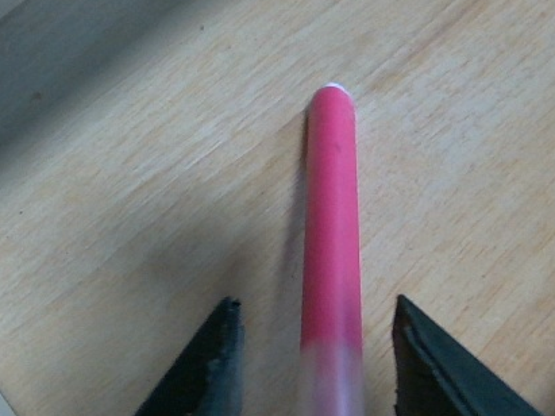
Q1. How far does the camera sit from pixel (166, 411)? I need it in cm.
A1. 7.1 cm

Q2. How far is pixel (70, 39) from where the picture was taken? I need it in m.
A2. 0.215 m

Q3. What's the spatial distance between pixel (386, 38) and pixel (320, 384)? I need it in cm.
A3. 13.7 cm

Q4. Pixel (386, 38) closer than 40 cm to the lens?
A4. yes

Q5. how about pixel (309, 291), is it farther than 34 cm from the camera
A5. no

